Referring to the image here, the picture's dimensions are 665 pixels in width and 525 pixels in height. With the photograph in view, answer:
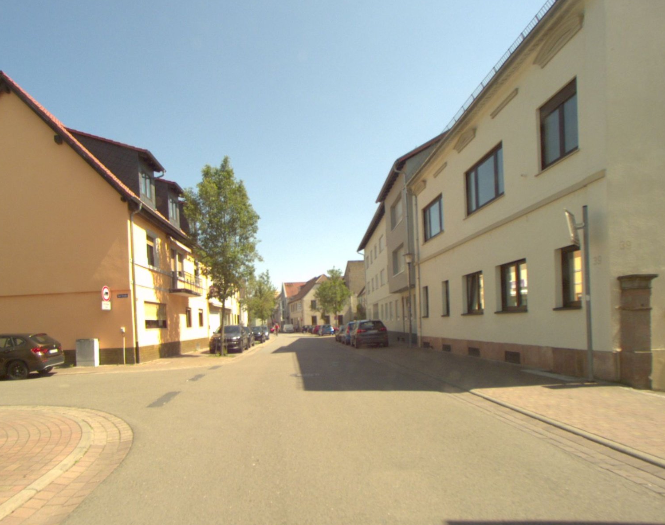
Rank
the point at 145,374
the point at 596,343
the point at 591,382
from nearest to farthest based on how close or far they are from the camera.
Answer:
1. the point at 591,382
2. the point at 596,343
3. the point at 145,374

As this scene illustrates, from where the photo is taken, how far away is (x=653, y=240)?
364 inches

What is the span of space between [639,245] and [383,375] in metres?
5.55

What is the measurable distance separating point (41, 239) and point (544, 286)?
17262mm

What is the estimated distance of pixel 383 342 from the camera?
18.8 meters

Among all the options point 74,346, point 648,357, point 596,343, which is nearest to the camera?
point 648,357

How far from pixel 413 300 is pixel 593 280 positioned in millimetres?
15153

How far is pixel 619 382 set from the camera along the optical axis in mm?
7155

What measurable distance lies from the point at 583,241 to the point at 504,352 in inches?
135

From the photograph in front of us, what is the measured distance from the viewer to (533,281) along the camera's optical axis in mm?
11749

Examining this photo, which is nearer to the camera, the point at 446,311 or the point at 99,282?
the point at 99,282

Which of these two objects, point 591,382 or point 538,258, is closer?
point 591,382

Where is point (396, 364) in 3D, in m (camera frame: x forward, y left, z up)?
(10.85, -1.60, -2.73)

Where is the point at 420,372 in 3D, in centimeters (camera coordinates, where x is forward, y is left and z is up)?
(913, -186, -248)

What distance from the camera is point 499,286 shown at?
1360 cm

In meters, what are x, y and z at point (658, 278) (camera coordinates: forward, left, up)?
(9.19, -6.25, -0.43)

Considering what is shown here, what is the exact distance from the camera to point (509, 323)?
12.9m

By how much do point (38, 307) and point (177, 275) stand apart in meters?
7.62

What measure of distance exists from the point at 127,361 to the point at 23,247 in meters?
6.24

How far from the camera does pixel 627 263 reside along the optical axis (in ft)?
29.4

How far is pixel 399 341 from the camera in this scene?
18.3 meters

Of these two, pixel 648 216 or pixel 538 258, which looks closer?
pixel 648 216

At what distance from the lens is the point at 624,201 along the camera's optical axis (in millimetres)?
9292
